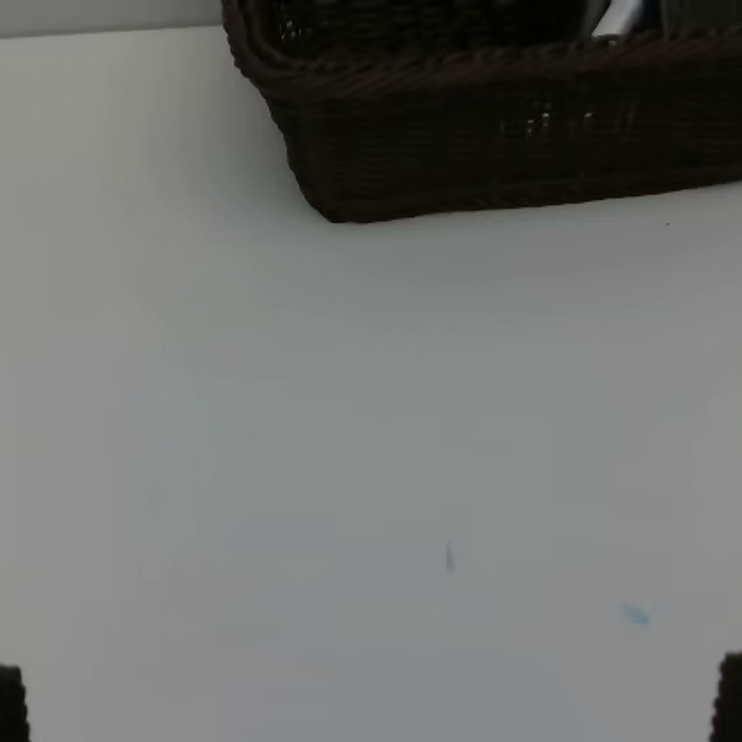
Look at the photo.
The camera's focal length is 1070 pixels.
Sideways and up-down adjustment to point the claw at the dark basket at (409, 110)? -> 30 millimetres right / 21 millimetres up.
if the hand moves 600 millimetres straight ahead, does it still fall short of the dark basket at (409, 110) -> No.
